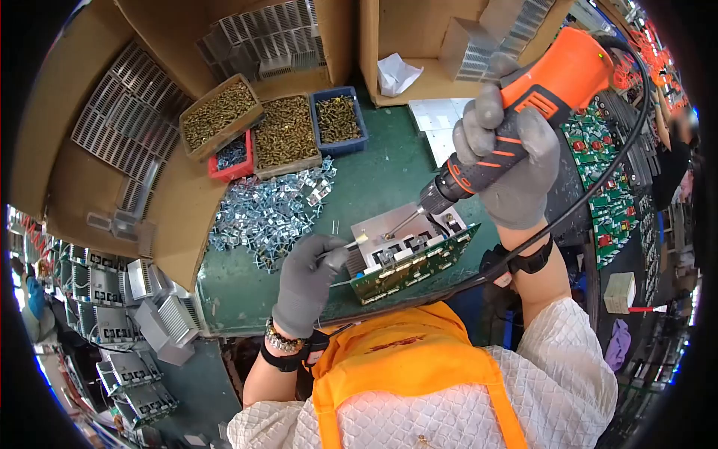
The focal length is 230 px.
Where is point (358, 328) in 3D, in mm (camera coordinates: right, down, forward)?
(-1, 242, 455)

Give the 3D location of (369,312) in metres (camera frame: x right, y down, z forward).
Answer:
(0.019, 0.178, 0.398)

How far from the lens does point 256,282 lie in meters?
0.393

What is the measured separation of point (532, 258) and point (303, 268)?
0.897ft

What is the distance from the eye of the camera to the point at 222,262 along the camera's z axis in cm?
40.0

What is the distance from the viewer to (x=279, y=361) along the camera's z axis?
261mm

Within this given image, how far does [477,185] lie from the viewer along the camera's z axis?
17.4cm

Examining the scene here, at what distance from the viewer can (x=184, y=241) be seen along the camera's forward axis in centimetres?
45.7

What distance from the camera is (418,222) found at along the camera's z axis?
1.049 feet

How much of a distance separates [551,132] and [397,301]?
1.208ft

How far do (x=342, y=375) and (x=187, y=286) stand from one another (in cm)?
38.9

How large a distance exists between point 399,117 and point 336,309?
1.390 feet

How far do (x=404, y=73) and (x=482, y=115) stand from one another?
0.450 m

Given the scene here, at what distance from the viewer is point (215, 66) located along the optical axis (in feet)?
1.241

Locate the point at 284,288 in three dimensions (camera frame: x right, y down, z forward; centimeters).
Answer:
(-9.2, 8.9, 26.5)

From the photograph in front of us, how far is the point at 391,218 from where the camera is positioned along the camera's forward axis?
330mm

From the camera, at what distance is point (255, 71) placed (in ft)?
1.502
